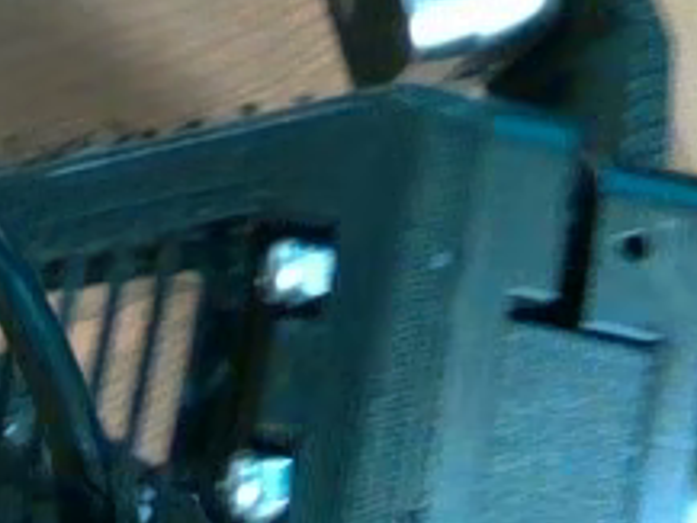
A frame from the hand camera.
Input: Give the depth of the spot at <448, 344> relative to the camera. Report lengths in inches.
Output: 4.0in
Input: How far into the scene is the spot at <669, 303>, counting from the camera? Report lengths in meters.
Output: 0.113m
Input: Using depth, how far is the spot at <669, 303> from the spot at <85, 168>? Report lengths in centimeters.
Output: 6.0cm
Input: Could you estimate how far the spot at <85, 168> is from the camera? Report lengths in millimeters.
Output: 108mm
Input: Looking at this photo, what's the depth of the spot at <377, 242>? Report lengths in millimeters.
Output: 101mm
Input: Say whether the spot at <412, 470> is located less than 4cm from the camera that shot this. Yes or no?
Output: no
